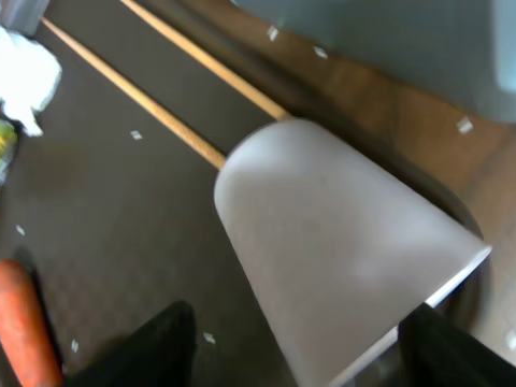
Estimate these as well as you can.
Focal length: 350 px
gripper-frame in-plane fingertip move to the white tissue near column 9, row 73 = Left: 23.6 cm, up: 3.6 cm.
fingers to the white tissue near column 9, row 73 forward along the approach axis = 22.6 cm.
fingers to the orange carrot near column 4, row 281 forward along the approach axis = 12.5 cm.
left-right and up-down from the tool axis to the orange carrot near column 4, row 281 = Left: 21.0 cm, down: 9.4 cm.
